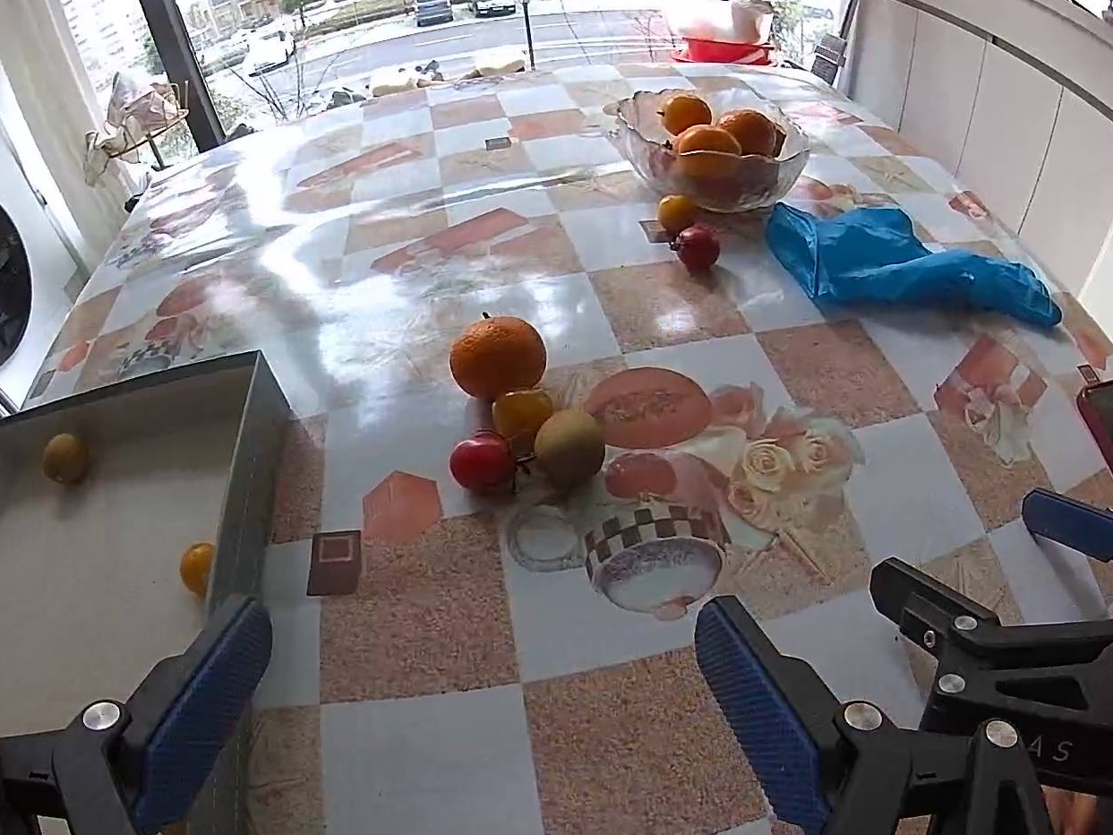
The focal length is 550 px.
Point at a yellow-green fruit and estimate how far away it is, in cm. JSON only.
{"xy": [569, 449], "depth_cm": 18.7}
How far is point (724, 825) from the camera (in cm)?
12.2
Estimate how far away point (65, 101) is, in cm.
98.5
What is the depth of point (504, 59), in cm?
144.8
